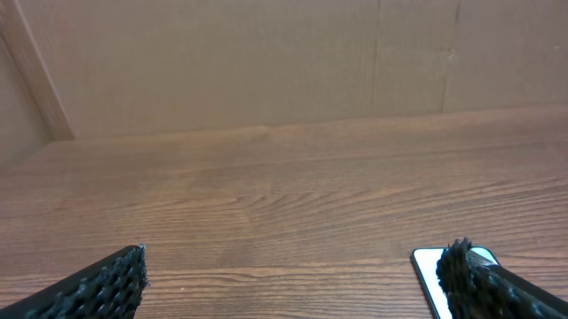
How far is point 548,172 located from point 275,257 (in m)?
0.393

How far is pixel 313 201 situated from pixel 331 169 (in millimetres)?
83

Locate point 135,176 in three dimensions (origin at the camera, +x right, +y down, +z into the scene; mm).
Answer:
(-254, 28, 487)

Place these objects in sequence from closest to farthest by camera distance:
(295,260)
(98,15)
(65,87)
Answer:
(295,260) < (98,15) < (65,87)

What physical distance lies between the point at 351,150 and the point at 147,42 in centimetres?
44.2

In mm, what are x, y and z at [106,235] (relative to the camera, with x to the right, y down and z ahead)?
(-230, 97, 367)

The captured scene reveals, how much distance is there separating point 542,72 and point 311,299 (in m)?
0.647

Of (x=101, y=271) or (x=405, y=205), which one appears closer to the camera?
(x=101, y=271)

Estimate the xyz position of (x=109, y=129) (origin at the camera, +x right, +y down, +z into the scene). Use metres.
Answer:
(-0.395, -0.068, 0.645)

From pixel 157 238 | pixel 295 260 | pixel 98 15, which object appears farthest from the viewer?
pixel 98 15

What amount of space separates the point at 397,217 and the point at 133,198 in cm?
37.4

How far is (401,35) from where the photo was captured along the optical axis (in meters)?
0.544

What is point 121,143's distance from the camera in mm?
612

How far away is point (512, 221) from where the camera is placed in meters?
0.323

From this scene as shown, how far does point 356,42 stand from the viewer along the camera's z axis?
1.806ft

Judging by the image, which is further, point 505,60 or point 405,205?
point 505,60

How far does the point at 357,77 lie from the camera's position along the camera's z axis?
0.580m

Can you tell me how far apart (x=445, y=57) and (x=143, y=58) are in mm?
597

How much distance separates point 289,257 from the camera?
31.0 cm

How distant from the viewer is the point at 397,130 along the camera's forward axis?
0.548 m

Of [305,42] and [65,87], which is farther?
[65,87]

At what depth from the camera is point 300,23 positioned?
53.8 centimetres

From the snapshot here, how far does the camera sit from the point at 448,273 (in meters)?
0.090
